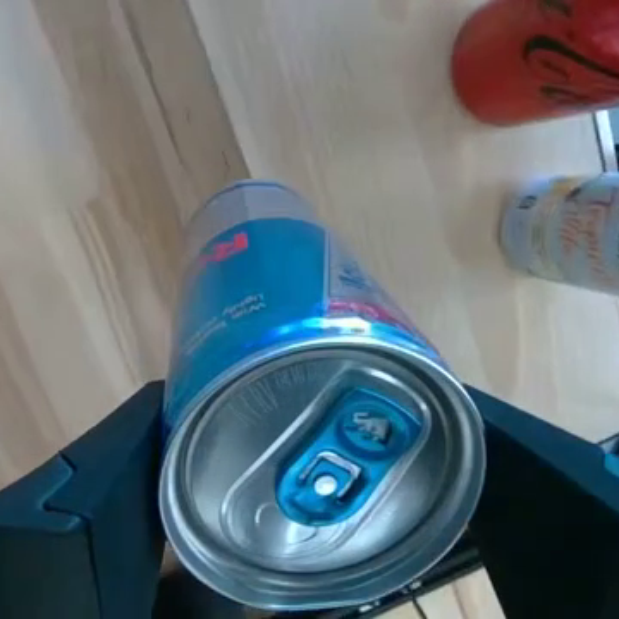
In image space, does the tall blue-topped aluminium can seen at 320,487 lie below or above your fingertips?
Below
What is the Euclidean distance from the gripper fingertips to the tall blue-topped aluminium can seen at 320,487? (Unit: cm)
Around 2.8 centimeters
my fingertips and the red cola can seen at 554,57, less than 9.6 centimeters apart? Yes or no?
No
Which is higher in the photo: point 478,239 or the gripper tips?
Point 478,239
